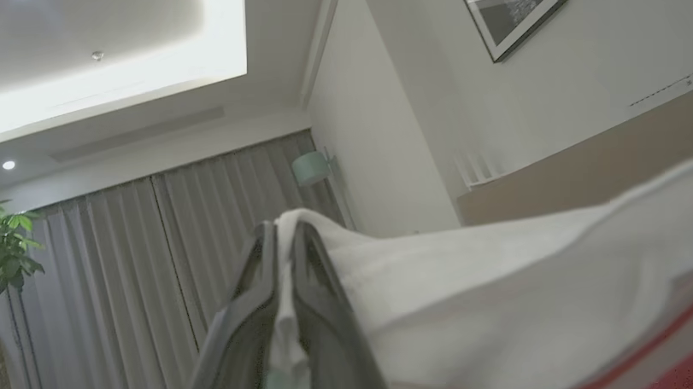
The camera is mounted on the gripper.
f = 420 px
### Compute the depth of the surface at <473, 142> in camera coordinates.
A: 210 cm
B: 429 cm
A

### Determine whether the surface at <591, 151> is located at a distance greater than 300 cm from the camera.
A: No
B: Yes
A

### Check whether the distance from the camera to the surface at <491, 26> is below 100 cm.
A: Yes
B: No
B

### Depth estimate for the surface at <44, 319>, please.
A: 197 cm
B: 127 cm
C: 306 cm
C

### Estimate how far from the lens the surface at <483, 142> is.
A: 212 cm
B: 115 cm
A

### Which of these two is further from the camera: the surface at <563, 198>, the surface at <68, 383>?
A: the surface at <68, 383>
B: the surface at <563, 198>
A

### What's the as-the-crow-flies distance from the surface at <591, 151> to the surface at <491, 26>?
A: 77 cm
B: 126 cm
A

